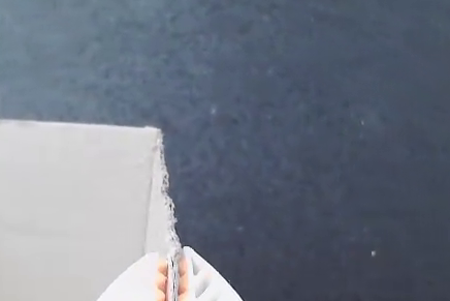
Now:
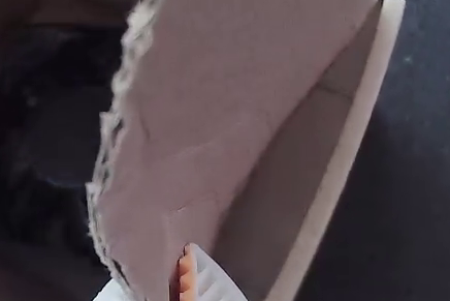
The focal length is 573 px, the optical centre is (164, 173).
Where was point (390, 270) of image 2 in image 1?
out of view
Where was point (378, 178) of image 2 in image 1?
out of view
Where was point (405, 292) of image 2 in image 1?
out of view
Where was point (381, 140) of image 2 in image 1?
out of view
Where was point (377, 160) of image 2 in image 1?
out of view
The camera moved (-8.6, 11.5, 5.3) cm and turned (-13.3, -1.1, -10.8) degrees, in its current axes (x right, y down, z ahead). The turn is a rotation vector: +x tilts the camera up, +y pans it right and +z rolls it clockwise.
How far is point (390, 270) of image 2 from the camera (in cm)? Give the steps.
In image 1: out of view, so can't triangulate
Estimated depth ~ 20.6 cm
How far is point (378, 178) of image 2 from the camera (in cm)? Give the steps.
In image 1: out of view, so can't triangulate
Estimated depth ~ 21.6 cm
